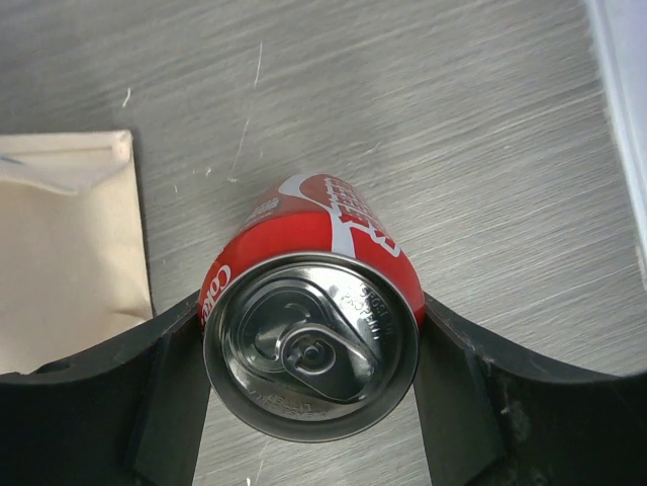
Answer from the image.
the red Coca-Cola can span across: 6.7cm
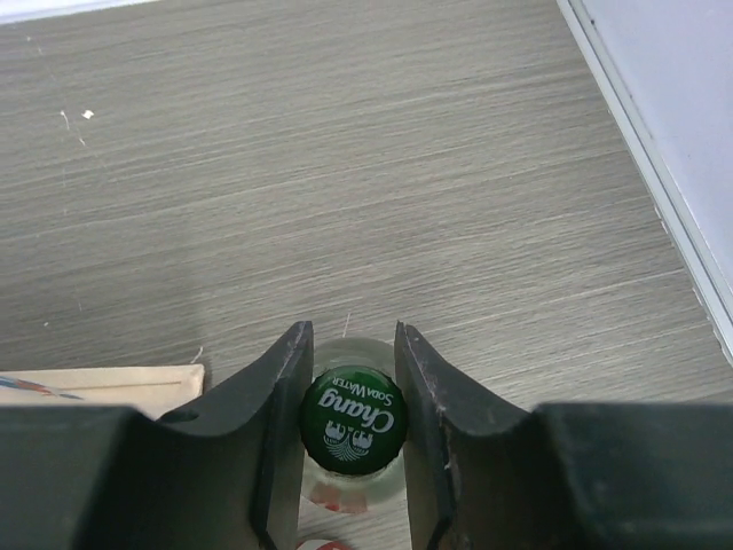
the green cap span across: 2.4cm
